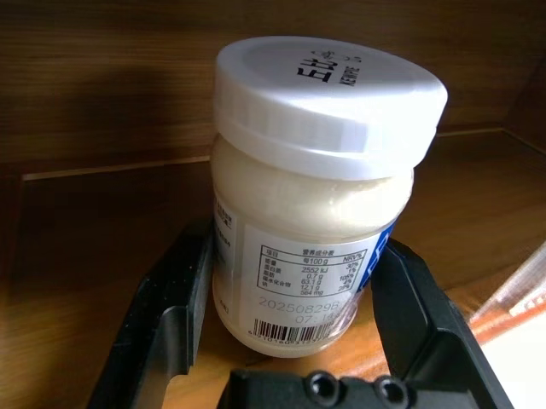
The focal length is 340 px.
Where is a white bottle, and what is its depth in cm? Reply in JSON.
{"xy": [327, 123], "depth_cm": 5.9}
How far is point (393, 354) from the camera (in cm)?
8.7
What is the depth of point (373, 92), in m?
0.064
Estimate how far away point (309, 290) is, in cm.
8.4
